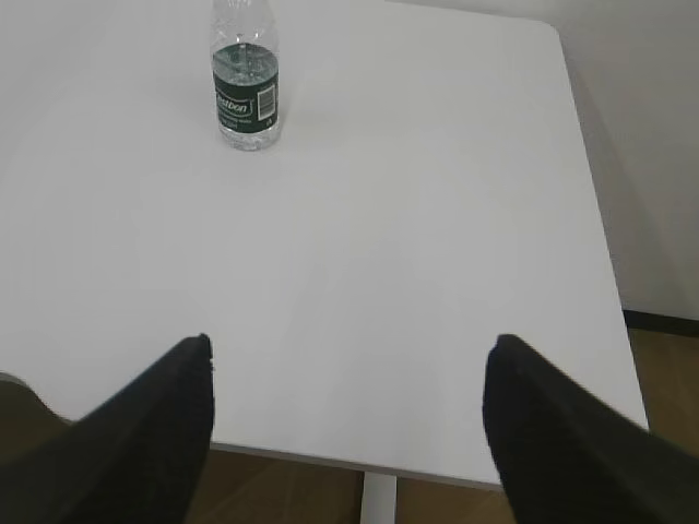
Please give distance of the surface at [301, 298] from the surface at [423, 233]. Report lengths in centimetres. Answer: 11.0 cm
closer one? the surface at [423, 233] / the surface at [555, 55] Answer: the surface at [423, 233]
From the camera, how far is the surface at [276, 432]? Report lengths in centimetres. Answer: 31.9 cm
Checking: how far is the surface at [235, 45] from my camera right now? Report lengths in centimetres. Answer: 39.0 cm
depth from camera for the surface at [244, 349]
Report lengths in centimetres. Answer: 34.6 cm
